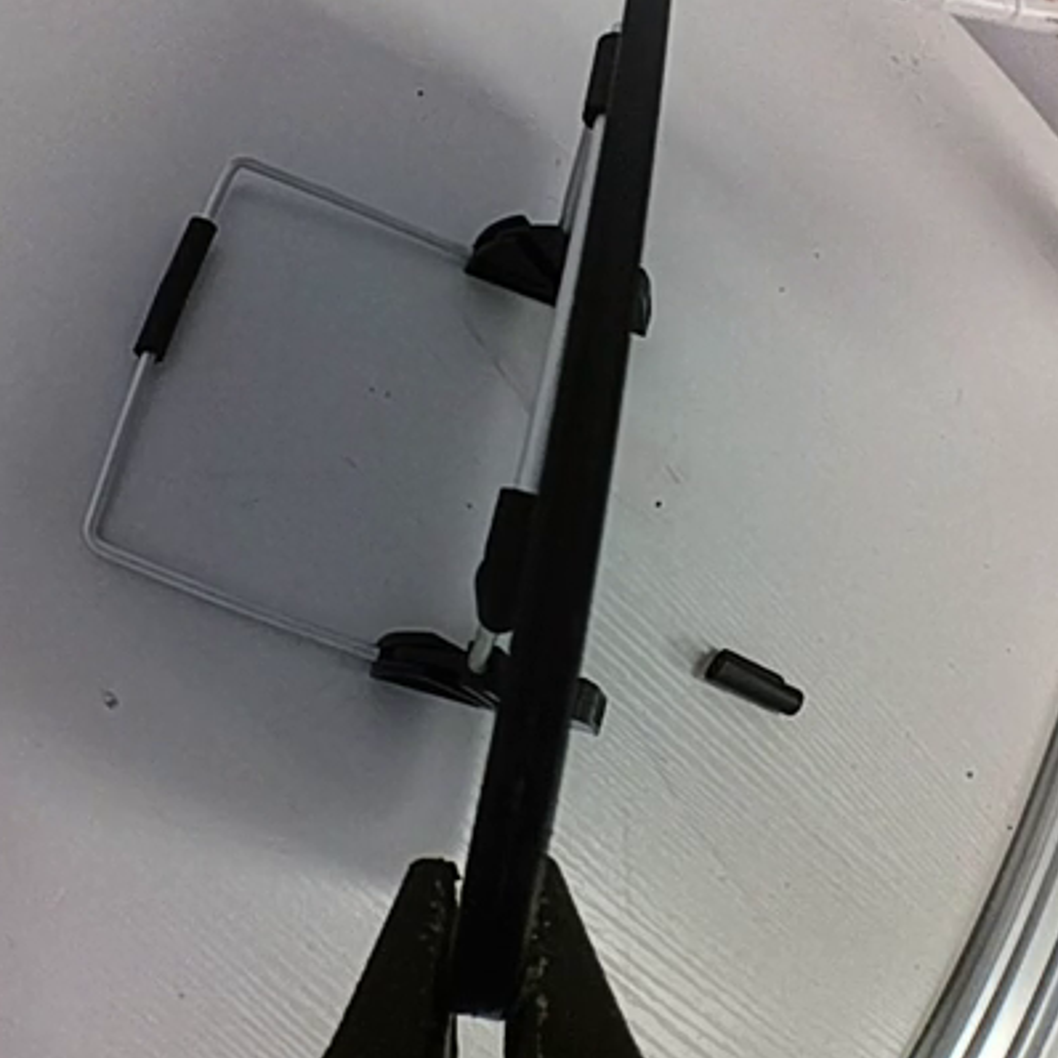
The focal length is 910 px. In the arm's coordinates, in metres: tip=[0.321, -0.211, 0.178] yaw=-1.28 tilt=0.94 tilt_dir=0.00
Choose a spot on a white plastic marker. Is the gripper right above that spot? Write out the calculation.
White plastic marker: pixel (1024, 6)
Going straight down, the gripper lands at: (269, 843)
Gap right in the picture ~ 0.107 m
Gap up in the picture ~ 0.157 m
Picture right, in the arm's axes = (cos(yaw), sin(yaw)) = (cos(-1.28), sin(-1.28)) = (0.287, -0.958)
Picture up, in the arm's axes = (-sin(yaw), cos(yaw)) = (0.958, 0.287)
Move = gap right * picture right + gap up * picture up = 0.107 * (0.287, -0.958) + 0.157 * (0.958, 0.287) = (0.181, -0.057) m
Target = tip + move = (0.321, -0.211) + (0.181, -0.057) = (0.502, -0.268) m
Length of the move = sqrt(0.181**2 + (-0.057)**2) = 0.190 m
Lined up (within 0.02 m)? 0.190 >= 0.02, so no
